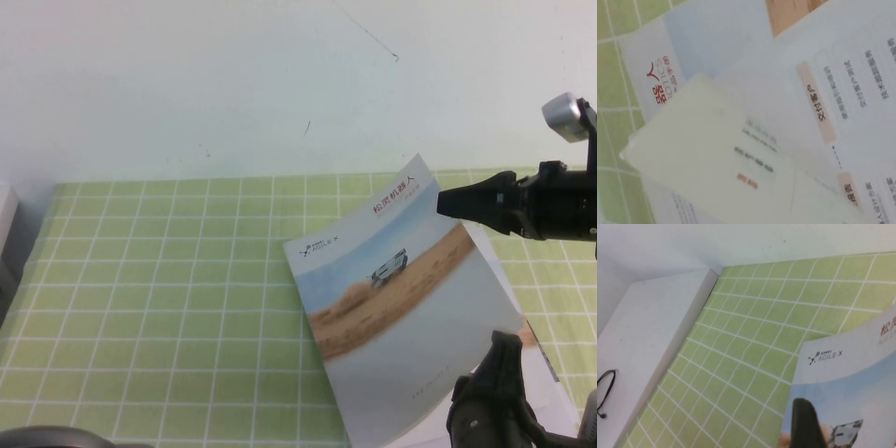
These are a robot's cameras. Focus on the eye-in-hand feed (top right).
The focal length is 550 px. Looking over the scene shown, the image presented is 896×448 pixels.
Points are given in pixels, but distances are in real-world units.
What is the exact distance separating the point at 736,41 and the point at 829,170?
0.079 metres

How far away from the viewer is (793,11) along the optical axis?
0.234m

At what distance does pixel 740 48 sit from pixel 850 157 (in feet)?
0.259

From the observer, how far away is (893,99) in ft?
0.667

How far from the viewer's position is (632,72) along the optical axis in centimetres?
36.2

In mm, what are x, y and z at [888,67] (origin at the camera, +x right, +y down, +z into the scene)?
(51, -16, 202)

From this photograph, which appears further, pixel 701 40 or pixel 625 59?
pixel 625 59

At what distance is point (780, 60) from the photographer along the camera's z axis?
0.808ft

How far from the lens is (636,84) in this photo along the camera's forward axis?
0.362 meters

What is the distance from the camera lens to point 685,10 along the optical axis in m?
0.296

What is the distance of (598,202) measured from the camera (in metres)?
0.470

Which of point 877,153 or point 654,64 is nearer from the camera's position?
point 877,153

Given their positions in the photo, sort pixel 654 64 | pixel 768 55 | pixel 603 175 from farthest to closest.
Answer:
pixel 603 175 > pixel 654 64 > pixel 768 55

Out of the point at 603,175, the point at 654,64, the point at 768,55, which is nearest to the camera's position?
the point at 768,55

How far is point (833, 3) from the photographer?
0.707 ft

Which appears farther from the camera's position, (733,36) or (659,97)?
(659,97)

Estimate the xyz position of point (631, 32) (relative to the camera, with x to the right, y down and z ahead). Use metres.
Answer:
(-0.074, -0.051, 0.357)

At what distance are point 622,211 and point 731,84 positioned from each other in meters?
0.207

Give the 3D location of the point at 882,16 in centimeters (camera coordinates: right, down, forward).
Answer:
(4.8, -3.4, 20.0)

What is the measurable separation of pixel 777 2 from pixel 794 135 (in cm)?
5.9

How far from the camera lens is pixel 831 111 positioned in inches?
8.99

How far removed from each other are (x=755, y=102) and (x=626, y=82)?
142 millimetres

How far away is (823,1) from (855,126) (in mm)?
51
